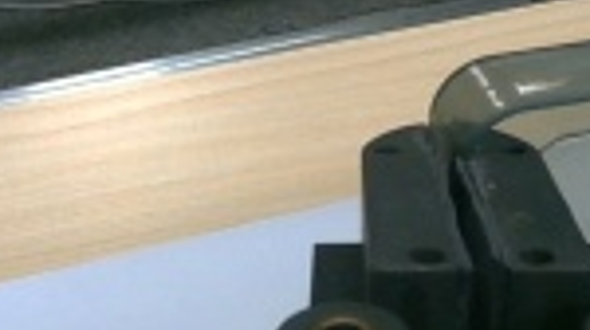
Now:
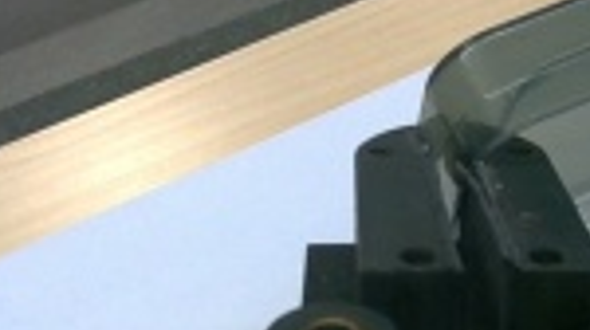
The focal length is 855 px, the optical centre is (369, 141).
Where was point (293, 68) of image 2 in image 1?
[338, 97]
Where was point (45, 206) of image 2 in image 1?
[20, 210]
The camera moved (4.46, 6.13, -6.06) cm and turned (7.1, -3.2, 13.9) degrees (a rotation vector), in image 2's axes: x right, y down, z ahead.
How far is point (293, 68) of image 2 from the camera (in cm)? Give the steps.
Match in image 1: (338, 97)
Lens distortion: small
With the camera's turn undone = (338, 97) rotated by (-7.1, 3.2, -13.9) degrees = (388, 205)
Parallax in y = 205 - 68 = 137 px
Pixels from centre = 205 - 141 = 64 px
Depth = (focal length * move down - pixels from centre * move ahead) / parallax = (855 * 6.13 - 64 * (-6.06)) / 137 = (5241.15 - (-387.84)) / 137 = 5628.99 / 137 = 41.1 cm
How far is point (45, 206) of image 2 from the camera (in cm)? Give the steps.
Match in image 1: (20, 210)
Lens distortion: small
With the camera's turn undone = (20, 210) rotated by (-7.1, 3.2, -13.9) degrees = (106, 392)
Parallax in y = 392 - 206 = 186 px
Pixels from centre = 392 - 141 = 251 px
Depth = (focal length * move down - pixels from centre * move ahead) / parallax = (855 * 6.13 - 251 * (-6.06)) / 186 = (5241.15 - (-1521.06)) / 186 = 6762.21 / 186 = 36.4 cm
